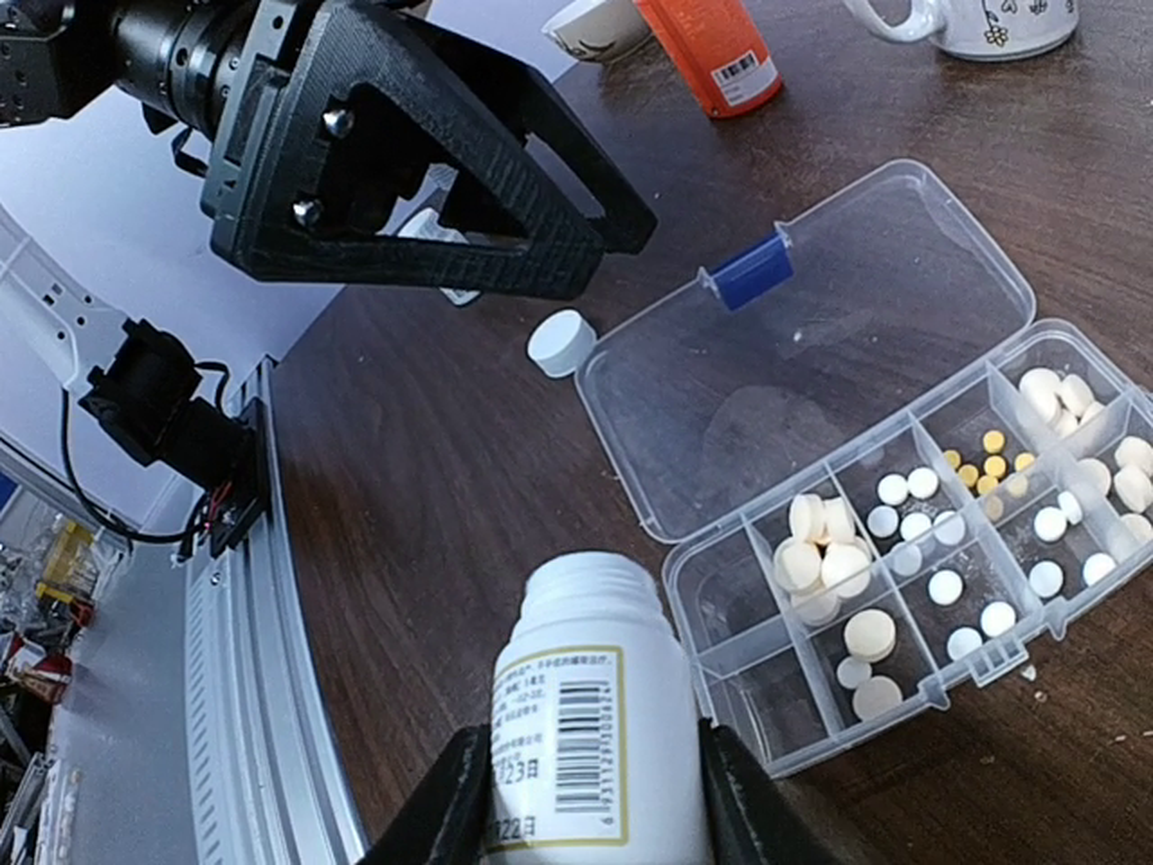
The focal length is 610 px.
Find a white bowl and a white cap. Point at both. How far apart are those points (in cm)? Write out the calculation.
White bowl: pixel (599, 31), depth ≈ 47.6 cm
White cap: pixel (562, 341), depth ≈ 25.7 cm
Gap across the image ≈ 32.5 cm
Depth gap = 47.6 - 25.7 = 21.9 cm
Straight-line distance = sqrt(gap across the image^2 + depth gap^2) = sqrt(32.5^2 + 21.9^2) = 39.2 cm
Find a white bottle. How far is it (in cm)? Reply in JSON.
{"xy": [595, 707], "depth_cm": 7.6}
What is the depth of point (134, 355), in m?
0.36
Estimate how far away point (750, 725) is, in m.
0.13
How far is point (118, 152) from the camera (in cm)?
45.8
